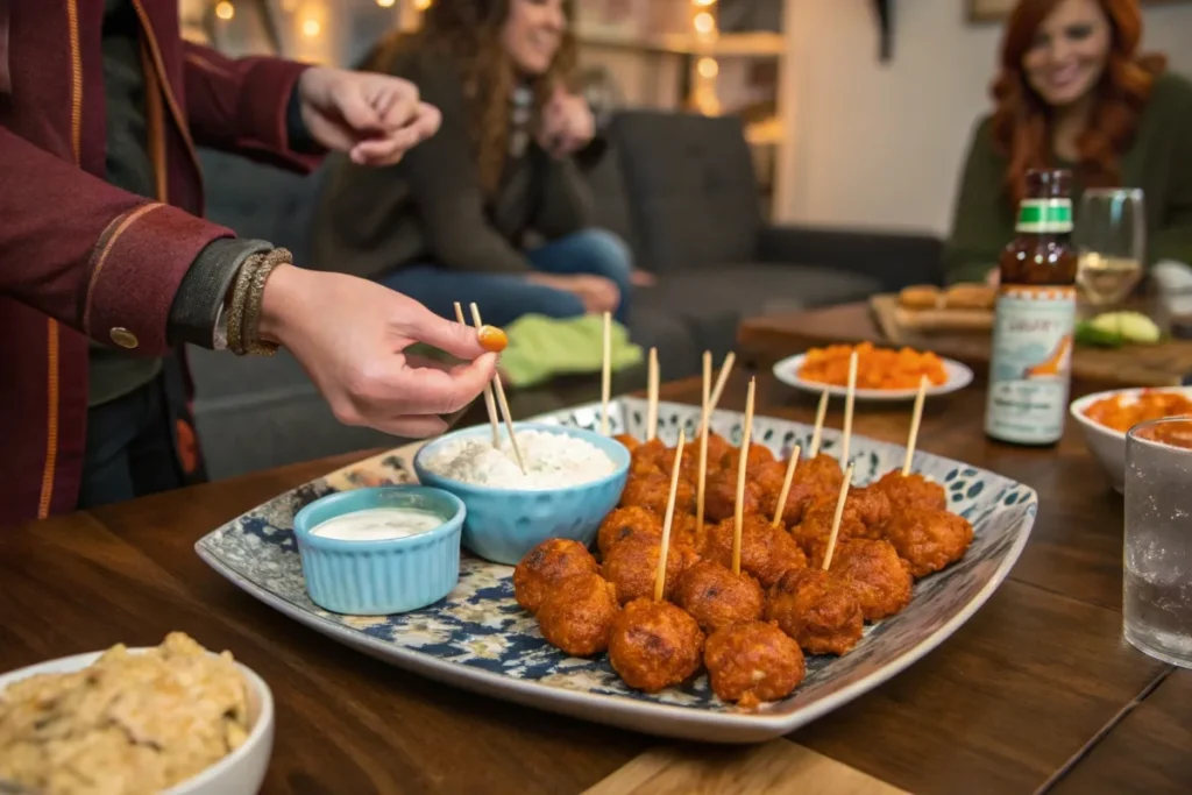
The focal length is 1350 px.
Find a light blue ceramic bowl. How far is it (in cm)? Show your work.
Position in the image: (531, 508)
Opposite edges: (424, 484), (618, 494)
Size in pixels = √((618 − 424)² + (494 − 484)²) = 194 px
Real size ≈ 11.7 cm
Depth = focal length × real size / size in pixels = 1350 × 11.7 / 194 = 81.4 cm
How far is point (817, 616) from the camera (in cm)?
69.9
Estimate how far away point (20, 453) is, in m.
0.934
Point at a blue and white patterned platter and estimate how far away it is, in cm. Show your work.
Position in the image: (595, 690)
Opposite edges: (219, 572), (1012, 565)
Size in pixels = √((1012 − 219)² + (572 − 565)²) = 793 px
Real size ≈ 42.5 cm
Depth = focal length × real size / size in pixels = 1350 × 42.5 / 793 = 72.4 cm
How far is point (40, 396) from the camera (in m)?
0.925
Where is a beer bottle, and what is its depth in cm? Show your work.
Position in the image: (1035, 318)
Opposite edges: (1023, 442), (1049, 168)
Size in pixels = √((1049 − 1023)² + (442 − 168)²) = 275 px
Real size ≈ 20.7 cm
Depth = focal length × real size / size in pixels = 1350 × 20.7 / 275 = 101.6 cm
